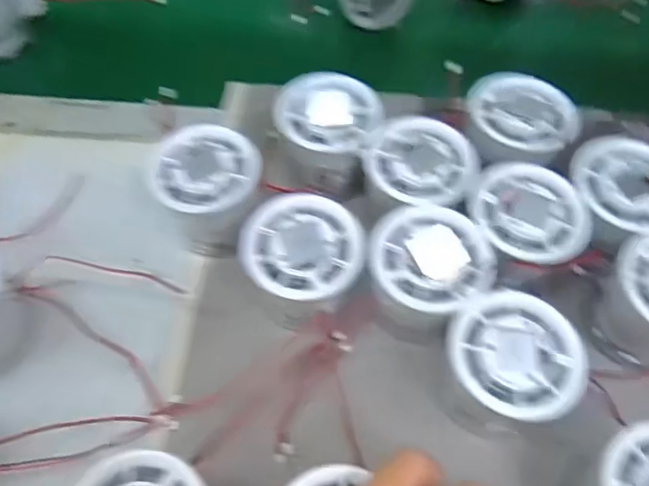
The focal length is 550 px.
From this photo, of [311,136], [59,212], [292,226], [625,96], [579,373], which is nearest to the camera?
[579,373]

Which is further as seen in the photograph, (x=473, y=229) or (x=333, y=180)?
(x=333, y=180)

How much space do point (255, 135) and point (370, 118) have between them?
0.319 feet

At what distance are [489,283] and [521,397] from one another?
0.056 meters

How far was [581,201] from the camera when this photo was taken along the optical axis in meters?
0.286

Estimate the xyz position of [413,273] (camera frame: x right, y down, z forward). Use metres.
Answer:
(0.043, 0.015, 0.266)

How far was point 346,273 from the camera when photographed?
26.9 centimetres

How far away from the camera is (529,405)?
235 millimetres

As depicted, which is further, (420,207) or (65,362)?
(65,362)

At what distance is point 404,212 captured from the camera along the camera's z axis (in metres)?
0.281

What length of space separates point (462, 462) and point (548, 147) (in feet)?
0.573

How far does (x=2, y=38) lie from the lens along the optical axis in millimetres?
431

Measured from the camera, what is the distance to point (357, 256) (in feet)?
0.889

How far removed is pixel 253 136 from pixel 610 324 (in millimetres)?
250

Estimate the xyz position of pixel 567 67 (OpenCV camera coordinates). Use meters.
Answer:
(0.209, -0.152, 0.473)

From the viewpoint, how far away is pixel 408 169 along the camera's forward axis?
295 millimetres

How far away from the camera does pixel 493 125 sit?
1.026ft

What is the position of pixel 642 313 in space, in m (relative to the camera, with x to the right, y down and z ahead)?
(0.149, 0.033, 0.257)

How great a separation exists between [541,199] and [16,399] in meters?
0.304

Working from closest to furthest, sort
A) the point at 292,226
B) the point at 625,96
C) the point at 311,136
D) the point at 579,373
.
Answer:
the point at 579,373 < the point at 292,226 < the point at 311,136 < the point at 625,96

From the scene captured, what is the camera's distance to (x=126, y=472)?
0.221 metres

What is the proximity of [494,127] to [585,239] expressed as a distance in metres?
0.081

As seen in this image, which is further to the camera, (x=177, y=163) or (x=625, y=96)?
(x=625, y=96)
